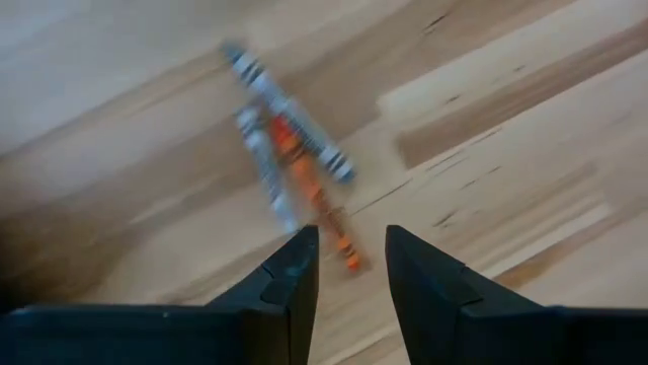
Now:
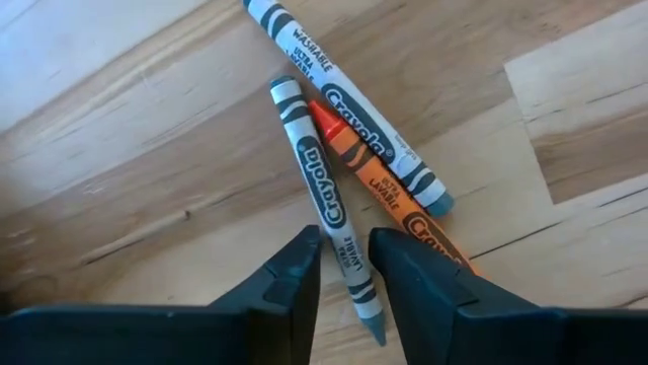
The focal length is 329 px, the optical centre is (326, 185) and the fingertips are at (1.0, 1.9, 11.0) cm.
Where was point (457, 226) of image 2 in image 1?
[353, 190]
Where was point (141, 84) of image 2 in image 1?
[142, 113]
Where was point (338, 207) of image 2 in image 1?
[279, 187]
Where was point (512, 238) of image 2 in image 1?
[384, 193]
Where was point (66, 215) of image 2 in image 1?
[78, 207]
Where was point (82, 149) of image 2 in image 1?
[96, 155]
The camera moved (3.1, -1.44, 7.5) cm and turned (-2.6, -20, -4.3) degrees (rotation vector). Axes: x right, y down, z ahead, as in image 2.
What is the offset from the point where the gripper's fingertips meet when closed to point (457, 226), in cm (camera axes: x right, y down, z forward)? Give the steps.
Match in image 1: (353, 190)
Lens distortion: small
Without the rotation = (353, 190) rotated by (2.6, 20, 4.3) degrees = (477, 182)
Shift in y = 182 - 226 = -44 px
Pixels from centre = 182 - 185 = -3 px
Depth = (focal length * move down - pixels from centre * move ahead) / shift = (329 * (-1.44) - (-3) * 7.5) / (-44) = (-473.76 - (-22.5)) / (-44) = -451.26 / (-44) = 10.3 cm
Right of the camera = (x - centre x) * depth / focal length = (457 - 326) * 10.3 / 329 = 4.1 cm
Down from the camera = (y - centre y) * depth / focal length = (226 - 185) * 10.3 / 329 = 1.3 cm
Offset = (right, down, depth) - fingertips = (4.1, 1.3, 10.3) - (1.0, 1.9, 11.0) = (3.1, -0.6, -0.7) cm
Between the fingers? maybe
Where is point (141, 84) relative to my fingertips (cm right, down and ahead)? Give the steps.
Match in image 1: (142, 113)
Lens distortion: small
Without the rotation = (142, 113) rotated by (2.6, 20, 4.3) degrees = (277, 98)
Shift in x = 277 - 141 = 136 px
Pixels from centre = 277 - 326 = -49 px
Depth = (focal length * move right - pixels from centre * move ahead) / shift = (329 * 3.1 - (-49) * 7.5) / 136 = (1019.9 - (-367.5)) / 136 = 1387.4 / 136 = 10.2 cm
Right of the camera = (x - centre x) * depth / focal length = (141 - 326) * 10.2 / 329 = -5.7 cm
Down from the camera = (y - centre y) * depth / focal length = (84 - 185) * 10.2 / 329 = -3.1 cm
Offset = (right, down, depth) - fingertips = (-5.7, -3.1, 10.2) - (1.0, 1.9, 11.0) = (-6.7, -5.0, -0.8) cm
Between the fingers? no
